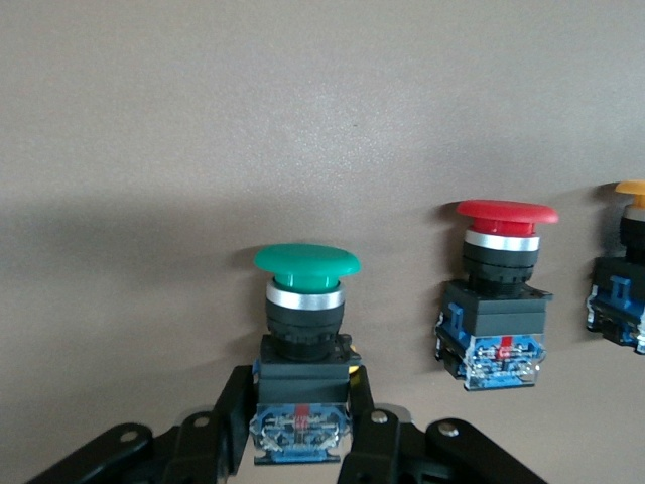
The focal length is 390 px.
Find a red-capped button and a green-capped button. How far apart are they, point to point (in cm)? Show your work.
Red-capped button: at (500, 217), depth ≈ 14.7 cm
Green-capped button: at (303, 267), depth ≈ 13.1 cm
Gap across the image ≈ 7.5 cm
Depth gap = 14.7 − 13.1 = 1.6 cm
Straight-line distance = √(gap across the image² + depth gap²) = √(7.5² + 1.6²) = 7.7 cm
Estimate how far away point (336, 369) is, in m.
0.137
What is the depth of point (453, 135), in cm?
16.9
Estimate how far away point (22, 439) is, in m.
0.153
